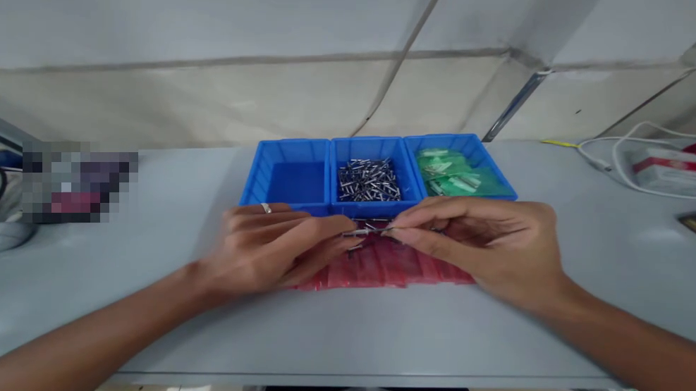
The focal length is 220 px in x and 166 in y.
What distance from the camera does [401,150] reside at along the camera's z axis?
1.012ft

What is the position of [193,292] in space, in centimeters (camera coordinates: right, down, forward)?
(-12.0, 10.1, 15.6)

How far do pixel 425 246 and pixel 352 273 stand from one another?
0.328 ft

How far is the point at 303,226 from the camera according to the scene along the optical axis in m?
0.124

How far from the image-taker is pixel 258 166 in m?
0.284

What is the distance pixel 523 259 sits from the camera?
130 mm

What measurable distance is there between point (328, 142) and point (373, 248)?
0.635ft

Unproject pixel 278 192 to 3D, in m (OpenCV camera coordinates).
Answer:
(-0.105, -0.005, 0.331)

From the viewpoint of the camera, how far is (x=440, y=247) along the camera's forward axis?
0.137 m

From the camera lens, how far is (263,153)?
0.307 m

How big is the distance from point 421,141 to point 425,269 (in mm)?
226

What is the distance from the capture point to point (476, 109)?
43.4 centimetres

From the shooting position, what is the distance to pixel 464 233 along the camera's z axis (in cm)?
18.2

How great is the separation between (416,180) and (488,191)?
0.265ft

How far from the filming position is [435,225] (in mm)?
192

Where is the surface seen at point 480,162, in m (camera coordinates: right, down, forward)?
(0.167, -0.052, 0.300)
